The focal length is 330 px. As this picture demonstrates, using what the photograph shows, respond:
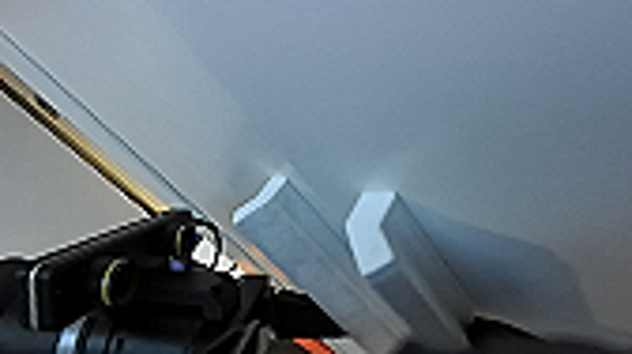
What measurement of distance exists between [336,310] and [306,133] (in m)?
0.108

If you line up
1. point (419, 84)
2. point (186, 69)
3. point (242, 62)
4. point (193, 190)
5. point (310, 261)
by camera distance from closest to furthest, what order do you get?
point (419, 84) → point (242, 62) → point (186, 69) → point (310, 261) → point (193, 190)

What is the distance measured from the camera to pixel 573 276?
0.092 metres

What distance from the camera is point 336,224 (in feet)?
0.518

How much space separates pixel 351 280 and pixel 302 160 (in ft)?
0.254

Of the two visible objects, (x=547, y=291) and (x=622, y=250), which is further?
(x=547, y=291)

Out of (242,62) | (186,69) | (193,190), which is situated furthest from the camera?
(193,190)

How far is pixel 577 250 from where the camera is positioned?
8.4 centimetres

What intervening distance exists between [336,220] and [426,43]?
103mm

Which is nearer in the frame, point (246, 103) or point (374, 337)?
point (246, 103)

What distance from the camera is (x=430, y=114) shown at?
0.253 ft

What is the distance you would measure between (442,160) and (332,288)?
10.7cm

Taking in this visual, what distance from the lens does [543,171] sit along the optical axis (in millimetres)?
72

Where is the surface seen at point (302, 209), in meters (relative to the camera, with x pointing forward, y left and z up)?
(0.158, 0.002, -0.014)

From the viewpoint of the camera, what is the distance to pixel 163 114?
0.196 metres

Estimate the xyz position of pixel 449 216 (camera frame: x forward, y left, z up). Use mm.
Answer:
(103, -45, -12)

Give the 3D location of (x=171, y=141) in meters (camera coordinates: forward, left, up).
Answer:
(0.231, 0.095, 0.027)

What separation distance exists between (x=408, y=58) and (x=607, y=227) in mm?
59

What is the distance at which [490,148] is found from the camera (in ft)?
0.246

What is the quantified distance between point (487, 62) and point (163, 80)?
0.456 feet

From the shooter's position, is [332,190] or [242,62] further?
[332,190]

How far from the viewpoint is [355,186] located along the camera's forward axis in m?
0.123

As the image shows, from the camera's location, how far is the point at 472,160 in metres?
0.080
